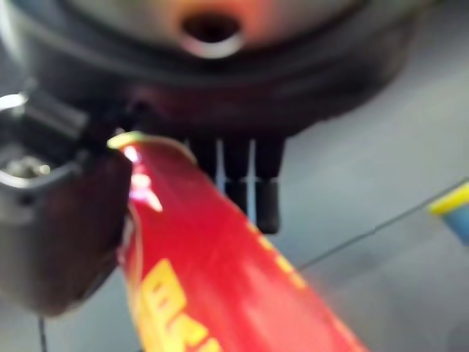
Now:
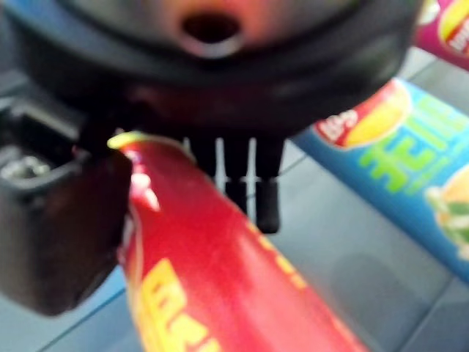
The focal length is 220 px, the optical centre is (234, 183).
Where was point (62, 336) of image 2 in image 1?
hidden
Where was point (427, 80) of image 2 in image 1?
out of view
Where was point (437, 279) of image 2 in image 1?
out of view
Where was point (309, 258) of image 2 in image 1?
[433, 313]
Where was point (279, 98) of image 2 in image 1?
on the gripper
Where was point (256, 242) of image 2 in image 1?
on the gripper
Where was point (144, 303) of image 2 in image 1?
on the gripper
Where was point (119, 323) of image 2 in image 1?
hidden
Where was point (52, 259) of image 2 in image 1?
on the gripper
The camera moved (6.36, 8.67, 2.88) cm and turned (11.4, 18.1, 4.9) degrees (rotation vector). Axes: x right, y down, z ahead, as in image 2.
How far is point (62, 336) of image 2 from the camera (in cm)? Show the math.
In image 1: hidden, so can't triangulate
Depth ≈ 18.6 cm
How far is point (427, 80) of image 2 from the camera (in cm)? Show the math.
In image 1: out of view, so can't triangulate
Depth ≈ 31.0 cm
